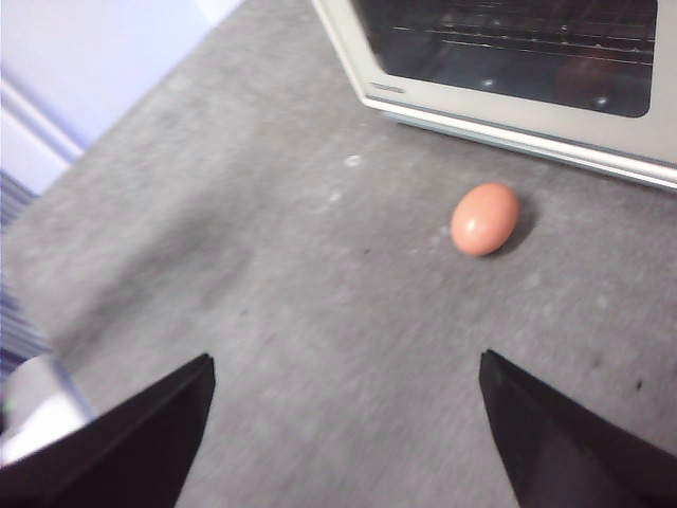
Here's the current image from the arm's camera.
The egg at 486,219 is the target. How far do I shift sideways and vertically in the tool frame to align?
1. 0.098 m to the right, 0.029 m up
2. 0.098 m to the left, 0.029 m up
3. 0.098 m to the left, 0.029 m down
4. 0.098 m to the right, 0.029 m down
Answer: 4
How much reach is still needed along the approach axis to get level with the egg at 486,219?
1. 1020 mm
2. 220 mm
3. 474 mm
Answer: 2
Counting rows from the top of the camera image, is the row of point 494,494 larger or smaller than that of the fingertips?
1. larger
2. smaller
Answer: 1
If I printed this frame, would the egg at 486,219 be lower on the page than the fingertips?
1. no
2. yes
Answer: 1
